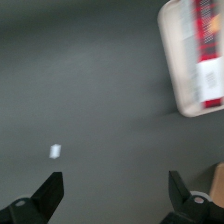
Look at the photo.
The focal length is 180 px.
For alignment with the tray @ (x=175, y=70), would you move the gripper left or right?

right

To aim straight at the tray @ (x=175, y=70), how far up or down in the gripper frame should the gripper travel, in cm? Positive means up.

11.0

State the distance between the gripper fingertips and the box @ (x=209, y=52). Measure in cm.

27.7

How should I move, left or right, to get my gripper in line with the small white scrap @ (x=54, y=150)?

left

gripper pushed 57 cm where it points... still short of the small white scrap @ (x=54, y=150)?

no

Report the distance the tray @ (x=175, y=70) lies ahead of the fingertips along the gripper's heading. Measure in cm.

28.0

